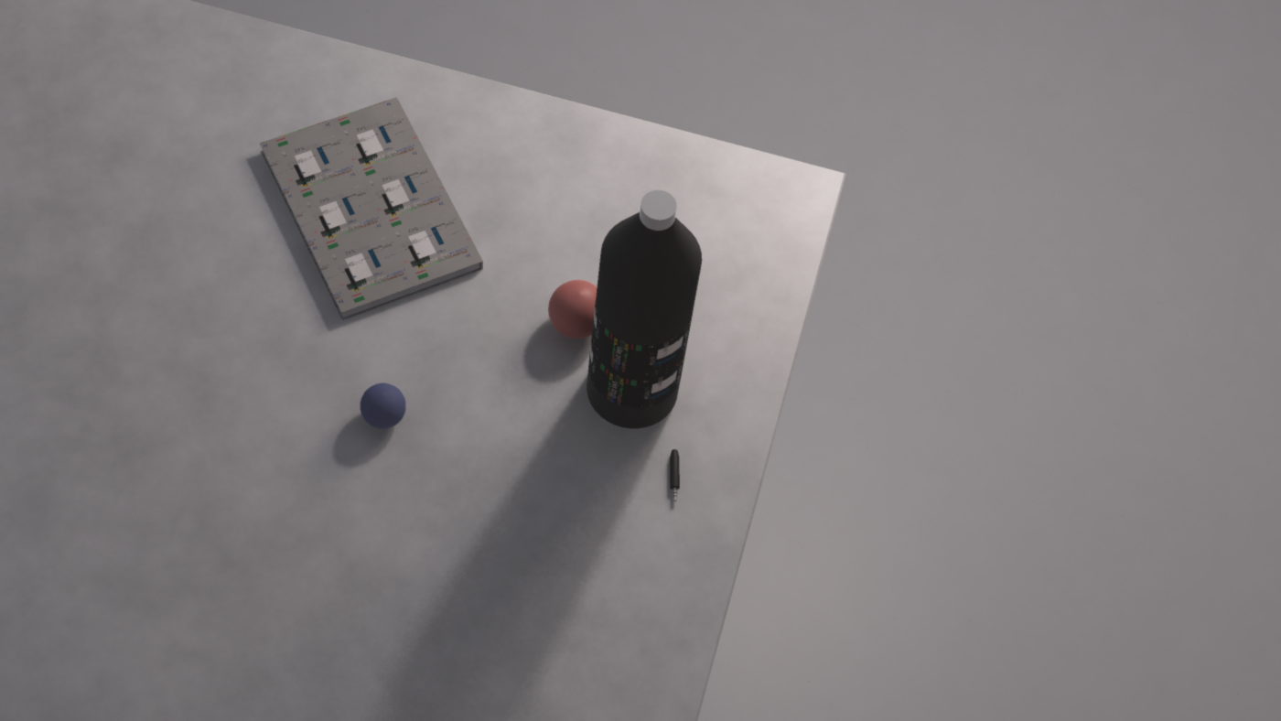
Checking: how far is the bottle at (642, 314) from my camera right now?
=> 6.1ft
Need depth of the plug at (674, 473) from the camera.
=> 6.6ft
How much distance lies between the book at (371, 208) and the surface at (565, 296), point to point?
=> 0.8ft
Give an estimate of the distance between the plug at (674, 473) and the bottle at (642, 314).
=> 0.7ft
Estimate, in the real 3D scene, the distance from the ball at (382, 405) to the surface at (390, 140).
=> 1.1ft
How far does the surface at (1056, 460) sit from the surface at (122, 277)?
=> 4.4ft
